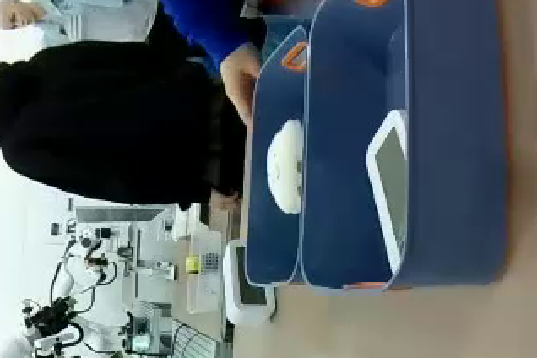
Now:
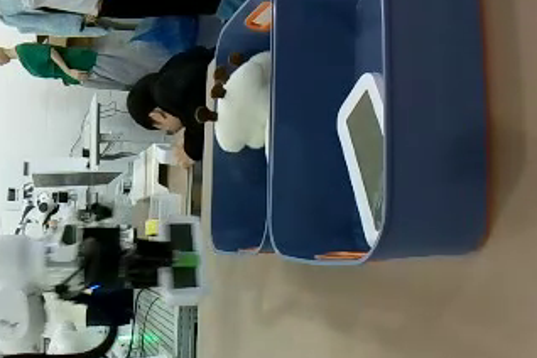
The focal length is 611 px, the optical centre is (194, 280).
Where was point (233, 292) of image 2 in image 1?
[267, 329]
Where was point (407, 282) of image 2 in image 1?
[432, 313]
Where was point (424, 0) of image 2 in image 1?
[447, 38]
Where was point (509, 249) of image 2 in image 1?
[527, 277]
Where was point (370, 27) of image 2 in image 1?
[401, 66]
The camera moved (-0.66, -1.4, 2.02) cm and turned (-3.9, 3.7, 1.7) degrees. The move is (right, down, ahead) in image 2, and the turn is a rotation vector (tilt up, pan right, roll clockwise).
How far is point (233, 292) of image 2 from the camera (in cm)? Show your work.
Same point in image 1: (267, 329)
Lens distortion: small
With the camera's turn undone = (267, 329) rotated by (3.9, -3.7, -1.7) degrees = (228, 286)
Parallax in y = 286 − 292 = -6 px, too small to triangulate
Depth ≈ 96.3 cm
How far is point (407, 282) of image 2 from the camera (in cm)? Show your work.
Same point in image 1: (432, 313)
Lens distortion: too large to triangulate
Depth ≈ 50.4 cm
